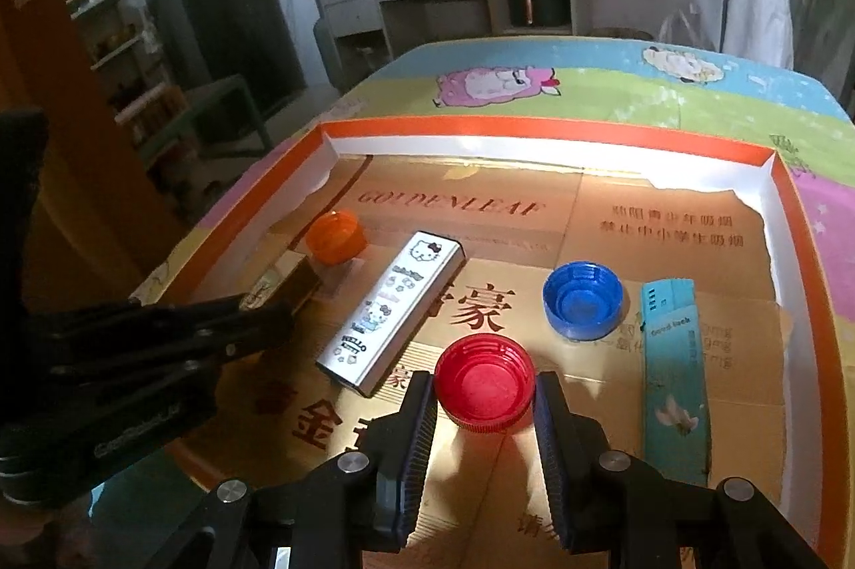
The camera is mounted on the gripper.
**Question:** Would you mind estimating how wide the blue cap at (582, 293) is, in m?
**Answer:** approx. 0.031 m

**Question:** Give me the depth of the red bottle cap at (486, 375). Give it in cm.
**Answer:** approx. 12.7 cm

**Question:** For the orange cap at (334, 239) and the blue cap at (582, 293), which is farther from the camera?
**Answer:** the orange cap

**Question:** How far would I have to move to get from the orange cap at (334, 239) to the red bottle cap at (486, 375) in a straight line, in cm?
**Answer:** approx. 11.7 cm

